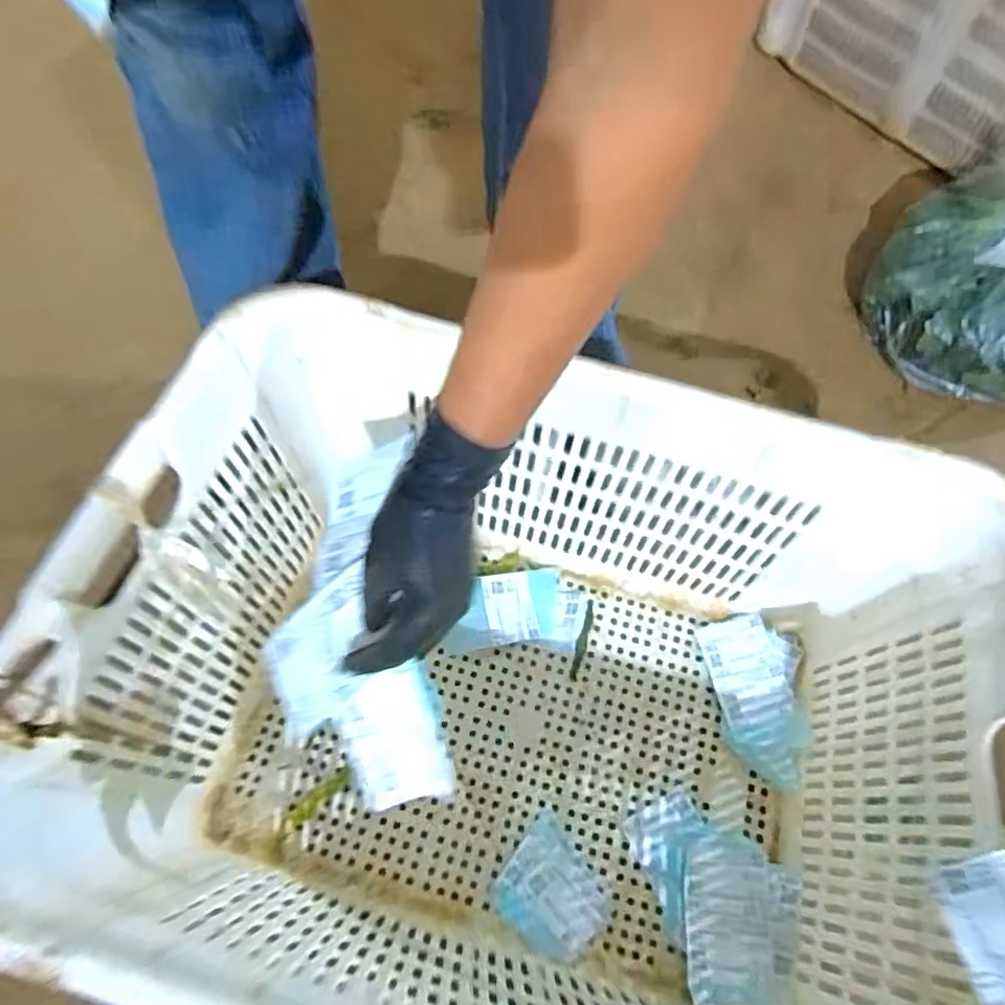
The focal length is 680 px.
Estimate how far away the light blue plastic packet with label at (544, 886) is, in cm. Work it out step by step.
Endpoints: (516, 848), (603, 930)
Actual size ~ 10.5 cm
Apparent size = sqrt((603 - 516)**2 + (930 - 848)**2) = 120 px
Depth = focal length * actual size / apparent size = 680 * 10.5 / 120 = 59.5 cm
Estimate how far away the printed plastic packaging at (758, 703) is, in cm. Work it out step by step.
Endpoints: (740, 615), (791, 791)
Actual size ~ 18.4 cm
Apparent size = sqrt((791 - 740)**2 + (791 - 615)**2) = 183 px
Depth = focal length * actual size / apparent size = 680 * 18.4 / 183 = 68.4 cm
